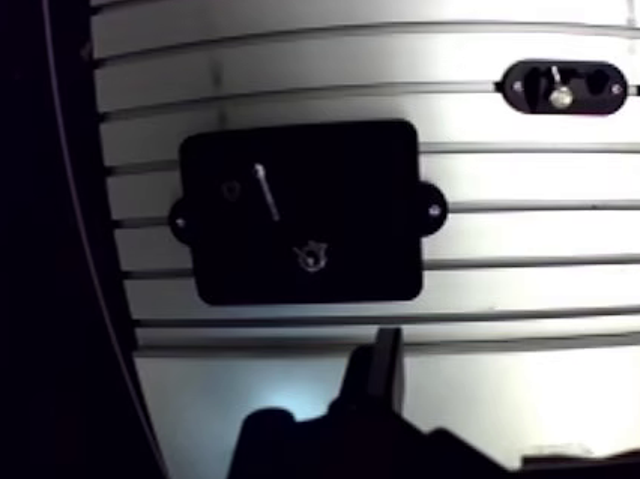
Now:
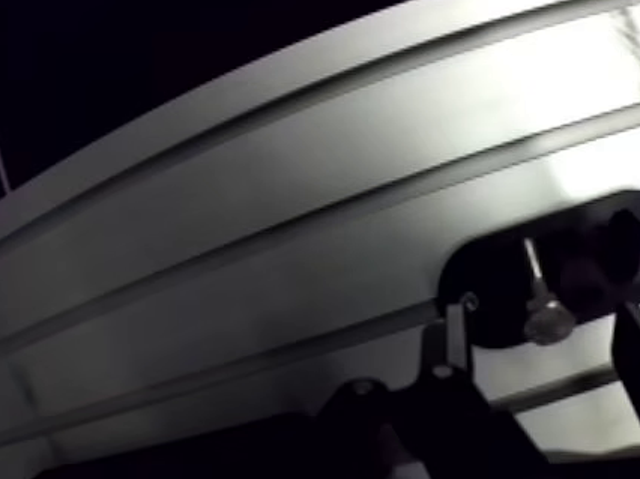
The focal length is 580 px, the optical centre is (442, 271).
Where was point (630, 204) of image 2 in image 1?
[605, 68]
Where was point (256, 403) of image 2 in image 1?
[384, 110]
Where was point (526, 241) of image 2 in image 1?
[553, 67]
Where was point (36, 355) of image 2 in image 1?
[236, 54]
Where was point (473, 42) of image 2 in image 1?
out of view
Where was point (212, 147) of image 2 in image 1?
out of view
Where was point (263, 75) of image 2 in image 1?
out of view
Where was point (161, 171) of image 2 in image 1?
out of view
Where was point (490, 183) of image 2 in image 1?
[542, 38]
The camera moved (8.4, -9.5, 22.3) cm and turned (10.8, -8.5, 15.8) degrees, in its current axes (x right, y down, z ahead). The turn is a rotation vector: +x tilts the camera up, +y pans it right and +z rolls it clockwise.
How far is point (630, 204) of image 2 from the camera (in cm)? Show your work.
Same point in image 1: (605, 68)
Lens distortion: too large to triangulate
Depth ≈ 21.8 cm
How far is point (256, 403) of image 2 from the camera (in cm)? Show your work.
Same point in image 1: (384, 110)
Lens distortion: too large to triangulate
Depth ≈ 24.7 cm
